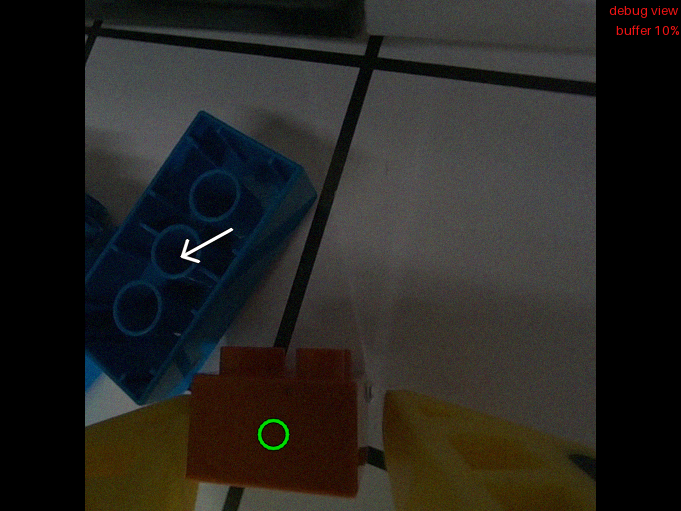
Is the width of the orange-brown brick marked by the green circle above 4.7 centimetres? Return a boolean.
false

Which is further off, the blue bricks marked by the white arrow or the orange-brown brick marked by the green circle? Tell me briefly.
It's the blue bricks.

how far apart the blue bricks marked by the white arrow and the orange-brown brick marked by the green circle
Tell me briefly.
Around 4.8 centimetres, point to point.

